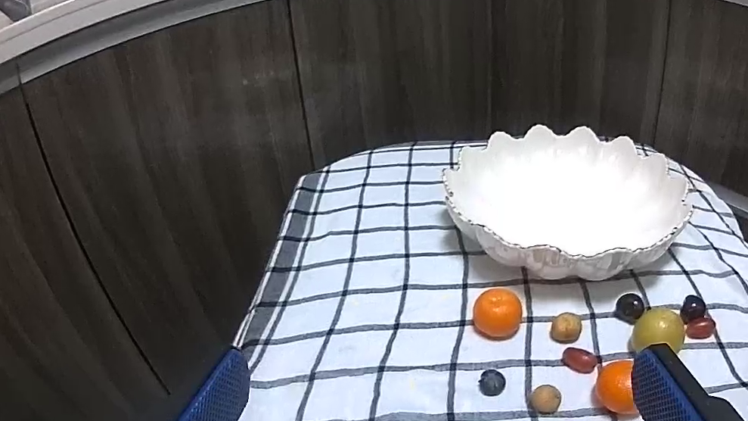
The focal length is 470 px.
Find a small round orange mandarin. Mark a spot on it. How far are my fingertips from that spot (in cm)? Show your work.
Where the fingertips would meet: at (437, 335), depth ≈ 13.1 cm
Small round orange mandarin: at (496, 313), depth ≈ 38.9 cm
Forward = object depth - fingertip depth = 38.9 - 13.1 = 25.8 cm
Right of the fingertips ≈ 5.0 cm
Down from the fingertips ≈ 5.1 cm
Distance = √(forward² + right² + down²) = √(25.8² + 5.0² + 5.1²) = 26.8 cm
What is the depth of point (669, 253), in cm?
47.9
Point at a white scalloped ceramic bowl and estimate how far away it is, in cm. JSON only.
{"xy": [566, 264], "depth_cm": 40.8}
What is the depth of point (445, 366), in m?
0.376
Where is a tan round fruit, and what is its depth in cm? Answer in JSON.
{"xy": [545, 397], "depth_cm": 32.5}
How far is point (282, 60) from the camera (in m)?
0.632
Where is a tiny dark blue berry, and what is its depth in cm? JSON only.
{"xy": [490, 383], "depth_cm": 34.7}
